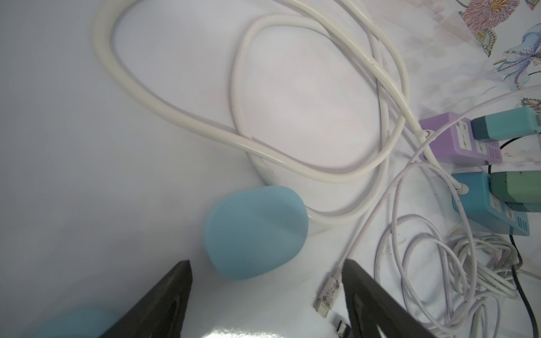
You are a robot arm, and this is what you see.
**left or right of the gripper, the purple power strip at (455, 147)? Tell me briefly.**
Going by the photo, right.

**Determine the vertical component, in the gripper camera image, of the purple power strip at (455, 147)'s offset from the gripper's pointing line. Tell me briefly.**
Approximately 0.4 inches up.

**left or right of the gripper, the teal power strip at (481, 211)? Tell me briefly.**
Right, no doubt.

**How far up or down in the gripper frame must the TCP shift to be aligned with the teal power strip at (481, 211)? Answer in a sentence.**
Move the gripper 2.5 inches down.

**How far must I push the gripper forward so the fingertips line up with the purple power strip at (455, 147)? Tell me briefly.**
5.1 inches ahead.

